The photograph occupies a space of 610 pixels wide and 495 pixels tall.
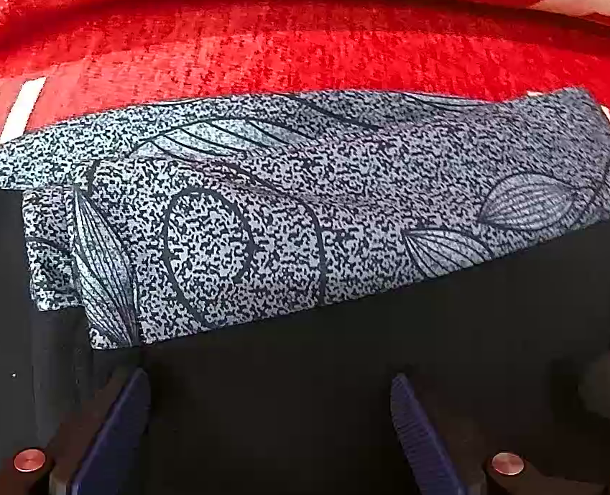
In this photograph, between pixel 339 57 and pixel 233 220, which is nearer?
pixel 233 220

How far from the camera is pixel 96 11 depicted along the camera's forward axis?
18.4 cm

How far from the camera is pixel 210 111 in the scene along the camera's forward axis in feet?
0.482

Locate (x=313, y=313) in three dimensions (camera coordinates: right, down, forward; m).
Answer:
(0.002, 0.018, 0.118)

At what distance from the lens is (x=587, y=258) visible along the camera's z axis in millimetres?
129

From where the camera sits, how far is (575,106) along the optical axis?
14.0 cm

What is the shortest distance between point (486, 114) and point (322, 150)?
0.192 ft

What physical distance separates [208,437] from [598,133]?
16.9cm

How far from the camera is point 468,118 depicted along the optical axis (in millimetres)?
135

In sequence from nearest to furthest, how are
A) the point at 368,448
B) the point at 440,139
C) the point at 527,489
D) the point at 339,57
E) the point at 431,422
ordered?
the point at 527,489 < the point at 431,422 < the point at 368,448 < the point at 440,139 < the point at 339,57

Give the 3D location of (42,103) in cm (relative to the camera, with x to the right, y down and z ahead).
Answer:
(-12.6, -7.1, 17.9)

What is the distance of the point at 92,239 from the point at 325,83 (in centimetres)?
12.3

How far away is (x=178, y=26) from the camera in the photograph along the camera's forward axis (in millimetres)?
196

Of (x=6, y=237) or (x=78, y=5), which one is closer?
(x=6, y=237)

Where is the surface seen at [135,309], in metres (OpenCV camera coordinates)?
(-0.045, 0.016, 0.111)

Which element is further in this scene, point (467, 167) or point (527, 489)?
point (467, 167)

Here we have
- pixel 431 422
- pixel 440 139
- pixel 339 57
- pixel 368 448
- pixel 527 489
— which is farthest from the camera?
pixel 339 57

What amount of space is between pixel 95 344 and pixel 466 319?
105mm

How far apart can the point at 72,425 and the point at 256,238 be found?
6.5cm

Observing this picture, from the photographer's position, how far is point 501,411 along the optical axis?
4.45 inches

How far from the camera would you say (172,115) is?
0.479ft

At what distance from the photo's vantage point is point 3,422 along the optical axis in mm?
107

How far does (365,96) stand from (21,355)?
0.483ft
